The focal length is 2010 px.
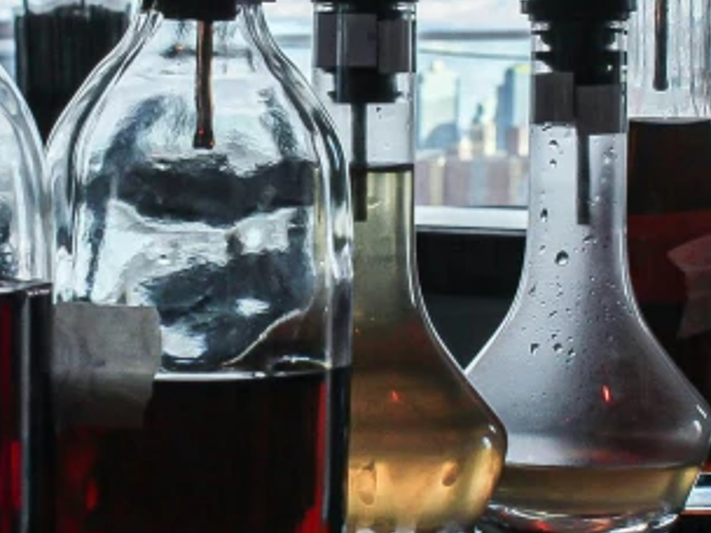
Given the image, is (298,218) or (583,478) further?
(583,478)

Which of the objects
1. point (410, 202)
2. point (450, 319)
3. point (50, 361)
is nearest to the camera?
point (50, 361)

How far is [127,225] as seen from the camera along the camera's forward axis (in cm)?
58

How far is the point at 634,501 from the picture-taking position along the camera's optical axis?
71cm

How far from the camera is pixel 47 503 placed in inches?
22.5

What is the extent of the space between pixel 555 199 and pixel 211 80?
188 mm

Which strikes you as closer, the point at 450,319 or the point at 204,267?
the point at 204,267

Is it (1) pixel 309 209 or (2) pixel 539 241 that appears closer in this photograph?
(1) pixel 309 209

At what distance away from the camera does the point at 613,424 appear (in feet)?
2.29

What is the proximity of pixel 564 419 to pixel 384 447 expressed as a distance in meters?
0.09

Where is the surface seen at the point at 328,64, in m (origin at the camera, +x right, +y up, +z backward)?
(-0.01, 0.07, -0.66)

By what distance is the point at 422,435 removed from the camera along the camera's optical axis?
64cm

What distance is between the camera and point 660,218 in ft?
2.53

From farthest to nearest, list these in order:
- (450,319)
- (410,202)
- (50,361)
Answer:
(450,319)
(410,202)
(50,361)

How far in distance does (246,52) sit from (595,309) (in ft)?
0.62

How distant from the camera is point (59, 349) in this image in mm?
555

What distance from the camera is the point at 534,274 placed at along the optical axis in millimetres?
728

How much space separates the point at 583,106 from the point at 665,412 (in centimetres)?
11

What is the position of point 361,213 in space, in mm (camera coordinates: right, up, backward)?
(2, 17, -667)

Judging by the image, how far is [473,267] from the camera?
2237mm

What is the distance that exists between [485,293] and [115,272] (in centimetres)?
167

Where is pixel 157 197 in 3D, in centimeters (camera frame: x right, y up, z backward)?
(-6, 2, -57)

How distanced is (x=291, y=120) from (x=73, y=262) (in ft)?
0.25
